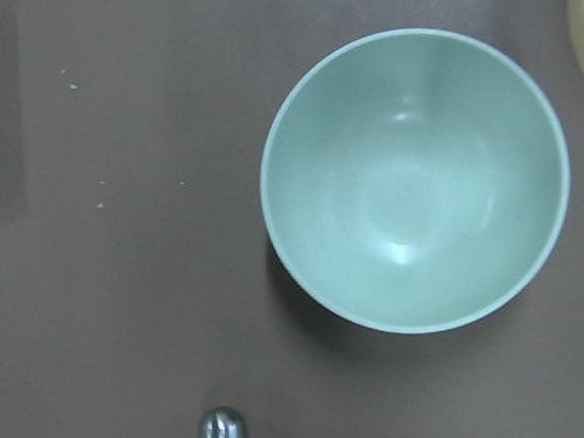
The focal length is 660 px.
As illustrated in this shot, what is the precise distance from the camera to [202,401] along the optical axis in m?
0.361

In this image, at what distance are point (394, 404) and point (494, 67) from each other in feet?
0.586

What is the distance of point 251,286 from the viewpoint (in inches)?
14.28

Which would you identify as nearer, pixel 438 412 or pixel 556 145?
pixel 556 145

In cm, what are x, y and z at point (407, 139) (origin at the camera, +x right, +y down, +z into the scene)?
(6.2, -4.2, 35.3)

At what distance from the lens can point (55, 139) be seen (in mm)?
384

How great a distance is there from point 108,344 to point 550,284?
0.243 meters

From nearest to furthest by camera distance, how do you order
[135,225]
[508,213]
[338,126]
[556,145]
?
[556,145]
[508,213]
[338,126]
[135,225]

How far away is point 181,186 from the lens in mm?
372

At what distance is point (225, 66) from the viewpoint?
37.5 cm

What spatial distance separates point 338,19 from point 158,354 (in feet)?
0.689

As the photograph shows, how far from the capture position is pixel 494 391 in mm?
342

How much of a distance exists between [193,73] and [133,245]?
4.01 inches

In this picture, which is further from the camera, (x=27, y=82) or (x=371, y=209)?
(x=27, y=82)

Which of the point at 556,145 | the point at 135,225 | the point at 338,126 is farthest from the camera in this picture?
the point at 135,225

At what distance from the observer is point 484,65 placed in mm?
303

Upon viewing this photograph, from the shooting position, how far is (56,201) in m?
0.381

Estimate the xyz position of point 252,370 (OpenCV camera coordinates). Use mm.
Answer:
(-21, 82, 359)

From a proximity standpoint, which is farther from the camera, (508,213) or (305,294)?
(305,294)

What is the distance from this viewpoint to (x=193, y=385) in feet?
1.188

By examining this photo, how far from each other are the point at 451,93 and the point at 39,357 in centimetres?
26.5

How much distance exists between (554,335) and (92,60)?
0.296 metres

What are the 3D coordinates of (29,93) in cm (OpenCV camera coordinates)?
(-15.0, -7.1, 38.8)
